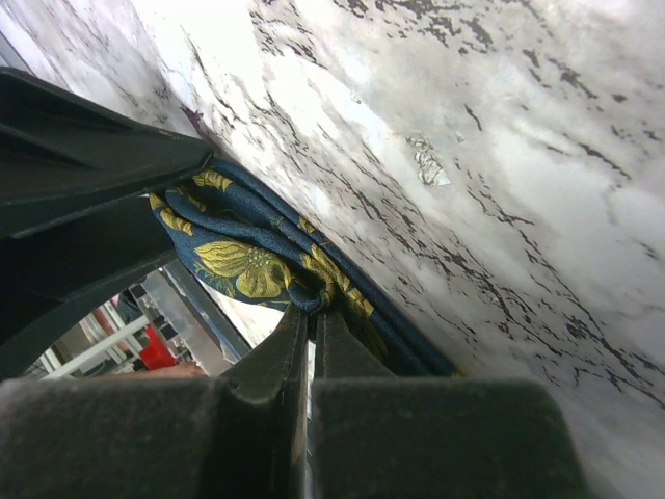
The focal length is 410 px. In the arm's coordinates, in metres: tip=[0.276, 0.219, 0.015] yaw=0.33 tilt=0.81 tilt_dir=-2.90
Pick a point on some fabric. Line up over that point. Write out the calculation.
Fabric: at (243, 241)
Where the gripper would land: (331, 295)
Offset right in the picture ≈ -0.027 m
Offset up in the picture ≈ 0.021 m
Picture right, in the arm's axes = (cos(yaw), sin(yaw)) = (cos(0.33), sin(0.33)) = (0.946, 0.324)
Picture up, in the arm's axes = (-sin(yaw), cos(yaw)) = (-0.324, 0.946)
Move = offset right × picture right + offset up × picture up = -0.027 × (0.946, 0.324) + 0.021 × (-0.324, 0.946) = (-0.032, 0.011) m
Target = tip + move = (0.276, 0.219) + (-0.032, 0.011) = (0.244, 0.230) m
Length of the move = √((-0.032)² + 0.011²) = 0.034 m
Lined up to begin with (within 0.02 m)? 0.034 ≥ 0.02, so no
